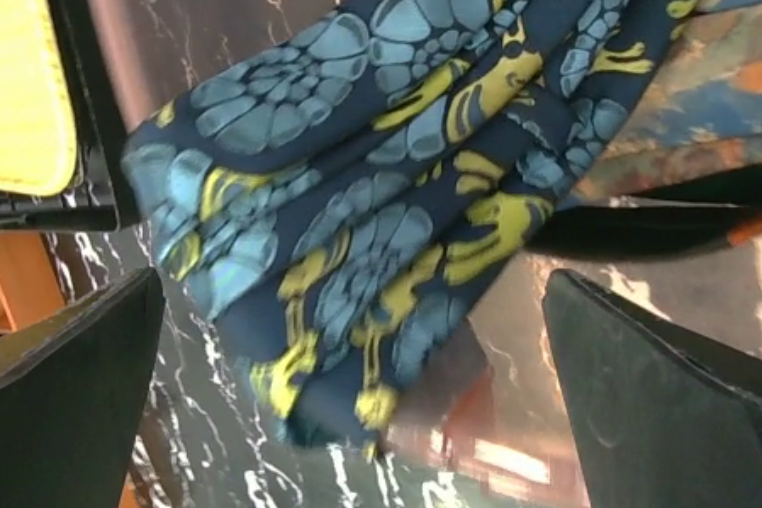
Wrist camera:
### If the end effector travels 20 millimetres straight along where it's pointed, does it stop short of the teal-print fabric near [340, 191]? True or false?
True.

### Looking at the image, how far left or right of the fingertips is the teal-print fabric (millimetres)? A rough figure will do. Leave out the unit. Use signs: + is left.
3

